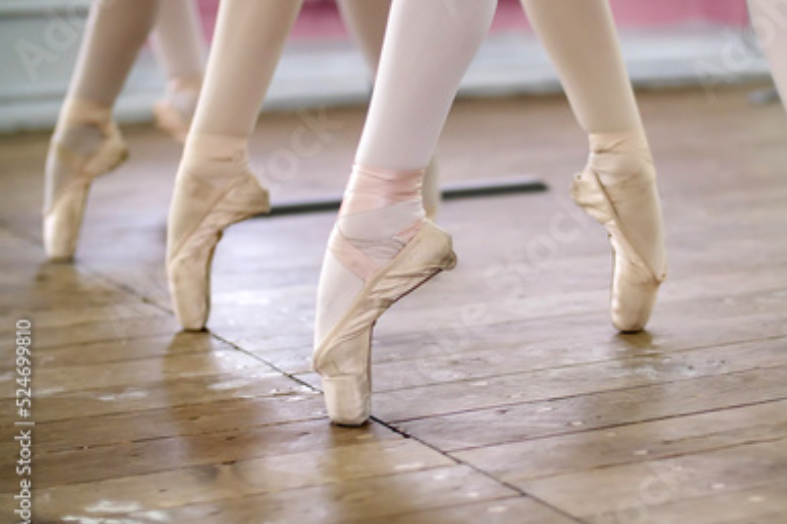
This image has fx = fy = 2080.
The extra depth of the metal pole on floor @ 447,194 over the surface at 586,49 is 3.3 ft.
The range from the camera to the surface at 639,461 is 5.4 ft.
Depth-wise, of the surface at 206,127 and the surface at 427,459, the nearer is the surface at 427,459.
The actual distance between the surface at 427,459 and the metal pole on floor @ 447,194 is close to 4.6 ft.
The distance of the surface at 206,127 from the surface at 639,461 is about 2.3 ft.
